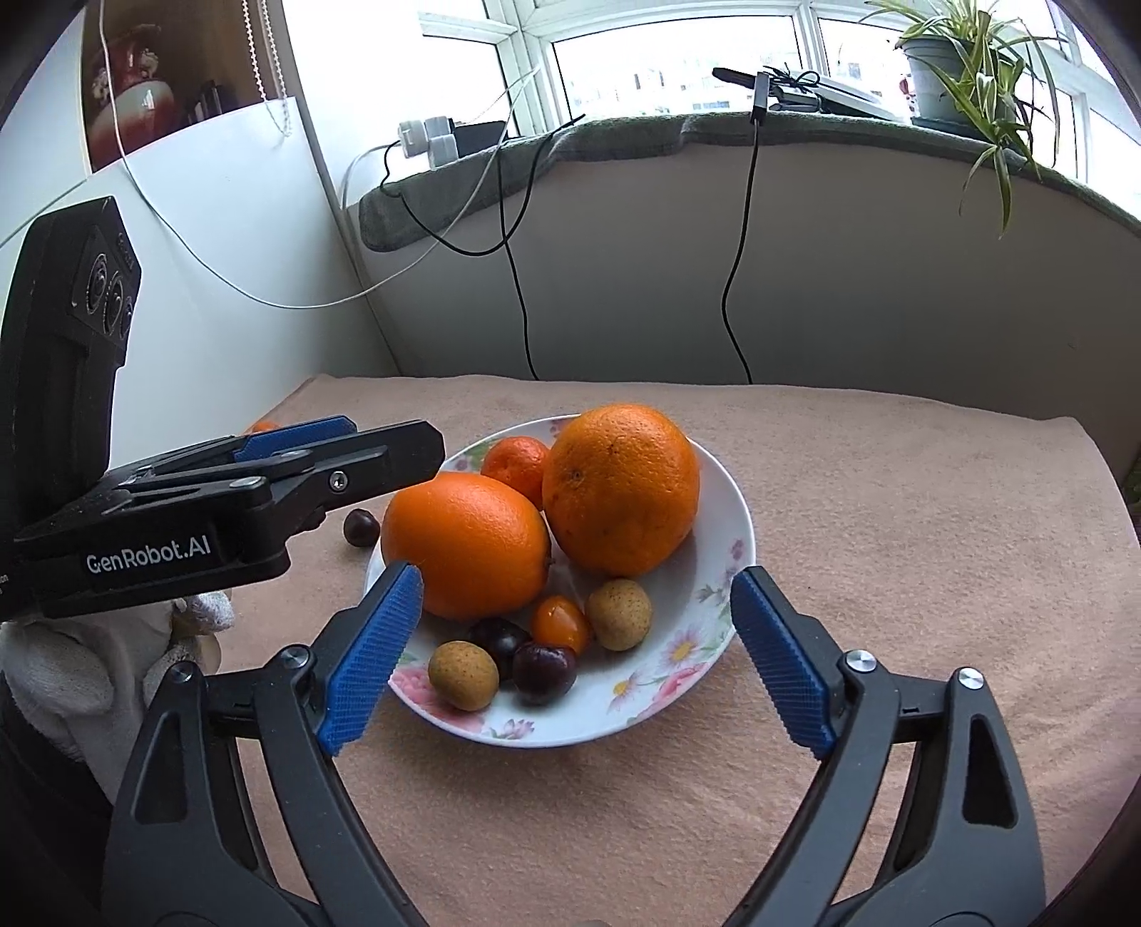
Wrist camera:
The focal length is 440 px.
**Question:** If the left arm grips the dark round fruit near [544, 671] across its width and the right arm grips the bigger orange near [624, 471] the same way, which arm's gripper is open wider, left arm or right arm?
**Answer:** Right arm.

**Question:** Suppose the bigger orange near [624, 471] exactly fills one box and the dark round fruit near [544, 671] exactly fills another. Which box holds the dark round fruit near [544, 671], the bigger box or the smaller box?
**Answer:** The smaller box.

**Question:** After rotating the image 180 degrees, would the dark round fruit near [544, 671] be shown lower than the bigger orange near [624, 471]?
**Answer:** No.

